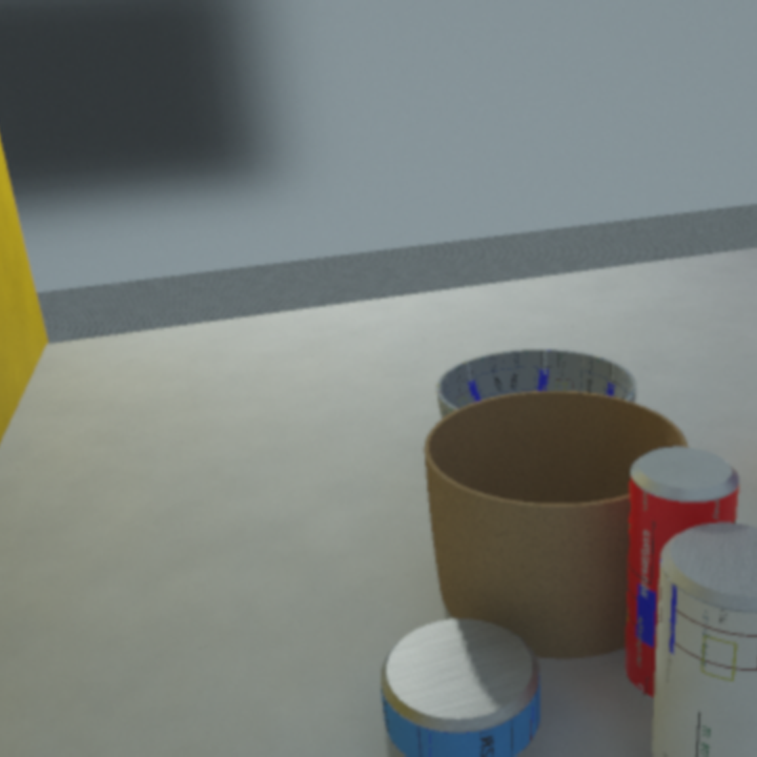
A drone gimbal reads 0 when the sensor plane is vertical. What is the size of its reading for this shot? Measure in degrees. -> 21
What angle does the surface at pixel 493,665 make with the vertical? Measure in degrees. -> 90
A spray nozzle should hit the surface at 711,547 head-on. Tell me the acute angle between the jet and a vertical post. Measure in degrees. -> 0
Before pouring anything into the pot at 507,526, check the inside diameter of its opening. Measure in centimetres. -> 15.7
